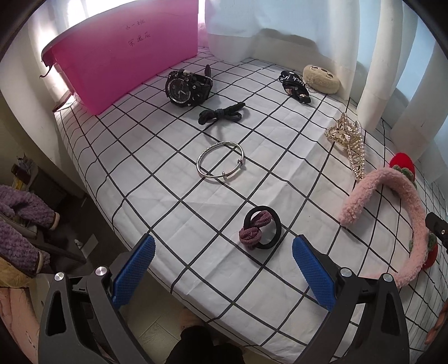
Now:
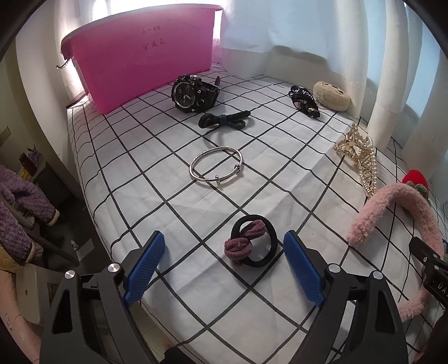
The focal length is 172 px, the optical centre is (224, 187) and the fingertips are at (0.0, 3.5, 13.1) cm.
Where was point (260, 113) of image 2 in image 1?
[253, 102]
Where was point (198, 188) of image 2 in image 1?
[207, 185]
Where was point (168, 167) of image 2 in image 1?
[176, 166]
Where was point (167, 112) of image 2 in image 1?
[163, 107]
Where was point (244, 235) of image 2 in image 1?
[254, 225]
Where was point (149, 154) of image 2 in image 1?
[155, 155]
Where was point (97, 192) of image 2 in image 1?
[111, 198]
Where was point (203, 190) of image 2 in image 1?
[213, 186]
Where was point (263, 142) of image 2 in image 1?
[259, 134]
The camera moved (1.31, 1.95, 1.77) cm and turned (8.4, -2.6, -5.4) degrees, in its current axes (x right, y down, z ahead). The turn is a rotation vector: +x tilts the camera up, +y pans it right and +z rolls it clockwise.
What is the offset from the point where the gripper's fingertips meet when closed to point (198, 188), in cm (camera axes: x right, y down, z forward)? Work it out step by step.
Match in image 1: (207, 185)
Lens distortion: small
Corrected for the turn = (207, 185) rotated by (-8.4, 2.6, 5.4) degrees = (214, 209)
Shift in y = 209 - 188 = 21 px
Pixels from centre = 209 - 187 = 22 px
Depth = (focal length * move down - pixels from centre * move ahead) / shift = (172 * 1.95 - 22 * 1.77) / 21 = (335.4 - 38.94) / 21 = 296.46 / 21 = 14.1 cm
Right of the camera = (x - centre x) * depth / focal length = (198 - 224) * 14.1 / 172 = -2.1 cm
Down from the camera = (y - centre y) * depth / focal length = (188 - 187) * 14.1 / 172 = 0.1 cm
Offset = (right, down, depth) - fingertips = (-2.1, 0.1, 14.1) - (0.0, 3.5, 13.1) = (-2.1, -3.4, 1.0) cm
Between the fingers? no
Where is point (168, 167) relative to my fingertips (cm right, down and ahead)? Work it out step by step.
Match in image 1: (176, 166)
Lens distortion: small
Corrected for the turn = (176, 166) rotated by (-8.4, 2.6, 5.4) degrees = (186, 187)
Shift in y = 187 - 167 = 20 px
Pixels from centre = 187 - 187 = 0 px
Depth = (focal length * move down - pixels from centre * move ahead) / shift = (172 * 1.95 - 0 * 1.77) / 20 = (335.4 - 0) / 20 = 335.4 / 20 = 16.8 cm
Right of the camera ≈ -5.7 cm
Down from the camera ≈ -2.0 cm
Offset = (right, down, depth) - fingertips = (-5.7, -2.0, 16.8) - (0.0, 3.5, 13.1) = (-5.7, -5.5, 3.7) cm
Between the fingers? no
